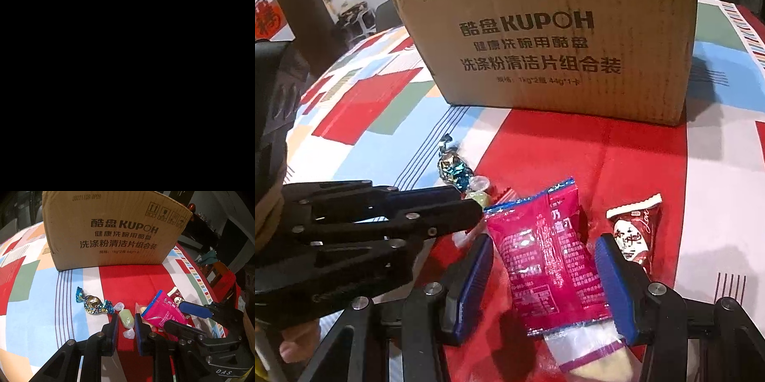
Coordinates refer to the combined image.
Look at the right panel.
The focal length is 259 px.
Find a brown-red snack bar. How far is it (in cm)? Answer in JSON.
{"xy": [636, 228], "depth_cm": 12.7}
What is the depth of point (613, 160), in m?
0.179
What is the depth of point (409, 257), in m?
0.092
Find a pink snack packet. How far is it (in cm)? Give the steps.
Location: (555, 258)
Edges: (507, 271), (587, 249)
Span in the image = sqrt((587 - 507)**2 + (271 - 249)**2) = 83 px
True span ~ 4.1 cm
Depth = focal length * true span / span in the image = 259 * 4.1 / 83 = 12.8 cm
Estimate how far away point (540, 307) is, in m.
0.114
